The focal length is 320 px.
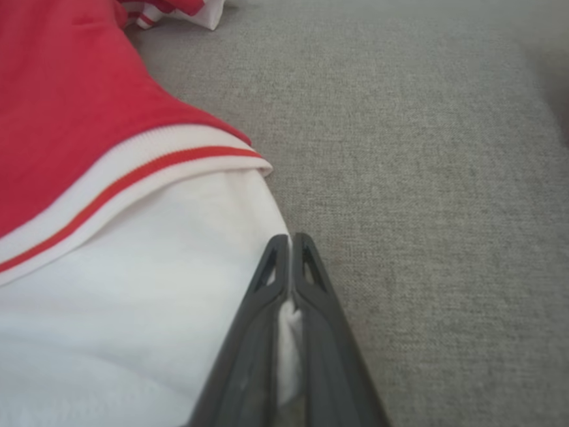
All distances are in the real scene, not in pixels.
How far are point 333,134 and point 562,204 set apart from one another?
9.2 cm

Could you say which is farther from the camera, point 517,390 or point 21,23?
point 21,23

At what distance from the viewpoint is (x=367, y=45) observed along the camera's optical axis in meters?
0.19

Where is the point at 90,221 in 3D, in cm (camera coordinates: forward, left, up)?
(11.0, 6.5, -0.3)

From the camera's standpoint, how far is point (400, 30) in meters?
0.20

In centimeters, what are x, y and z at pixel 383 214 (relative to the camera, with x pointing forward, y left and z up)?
(11.3, -3.5, 0.0)

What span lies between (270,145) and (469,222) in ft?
0.27

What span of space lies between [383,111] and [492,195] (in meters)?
0.06

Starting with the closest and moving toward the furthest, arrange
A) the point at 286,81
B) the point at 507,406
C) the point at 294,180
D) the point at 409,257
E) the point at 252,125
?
the point at 507,406 → the point at 409,257 → the point at 294,180 → the point at 252,125 → the point at 286,81

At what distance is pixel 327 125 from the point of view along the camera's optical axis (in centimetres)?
14.4

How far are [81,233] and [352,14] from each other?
0.22 m

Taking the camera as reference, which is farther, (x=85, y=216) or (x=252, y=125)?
(x=252, y=125)

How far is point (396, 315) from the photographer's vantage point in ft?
0.30

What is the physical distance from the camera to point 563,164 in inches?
4.84

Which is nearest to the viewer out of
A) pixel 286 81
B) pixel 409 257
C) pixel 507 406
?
pixel 507 406

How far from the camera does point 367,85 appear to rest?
0.16m

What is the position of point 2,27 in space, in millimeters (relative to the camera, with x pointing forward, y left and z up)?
(174, 147, 97)

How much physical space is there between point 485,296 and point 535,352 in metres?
0.02

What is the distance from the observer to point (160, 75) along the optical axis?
178 mm

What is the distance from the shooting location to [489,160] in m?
0.13

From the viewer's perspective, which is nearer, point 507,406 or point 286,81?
point 507,406

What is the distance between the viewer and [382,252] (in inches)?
4.10

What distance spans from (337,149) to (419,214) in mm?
43
